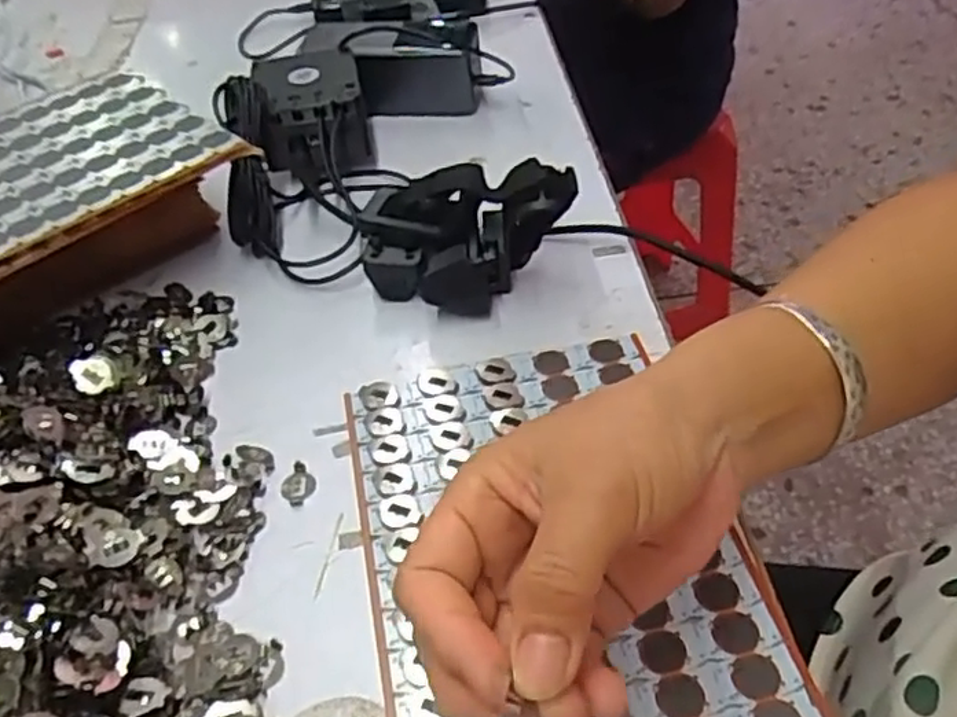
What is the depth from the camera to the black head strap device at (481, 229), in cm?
44.3
